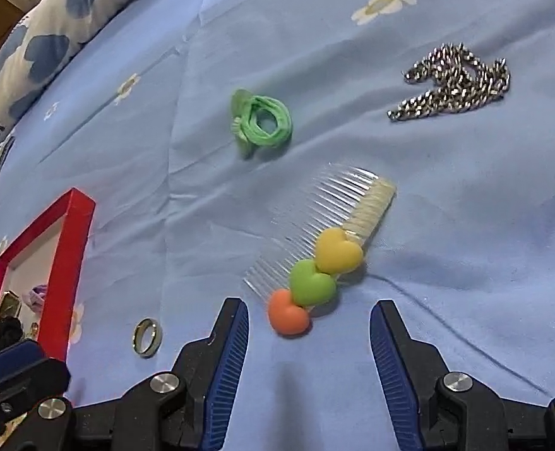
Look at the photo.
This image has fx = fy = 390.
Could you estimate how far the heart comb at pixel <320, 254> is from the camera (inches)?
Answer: 6.2
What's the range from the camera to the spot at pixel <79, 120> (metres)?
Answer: 0.506
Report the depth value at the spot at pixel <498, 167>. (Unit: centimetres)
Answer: 14.4
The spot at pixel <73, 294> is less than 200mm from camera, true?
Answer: No.
